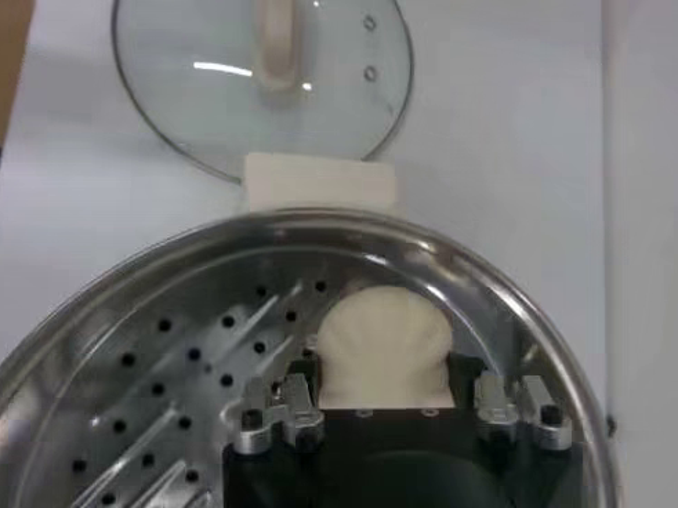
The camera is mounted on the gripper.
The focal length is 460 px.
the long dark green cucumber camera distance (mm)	Long dark green cucumber not found
baozi pixel	(380, 345)
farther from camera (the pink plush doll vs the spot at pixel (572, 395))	No pink plush doll in view
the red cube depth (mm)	Red cube not found
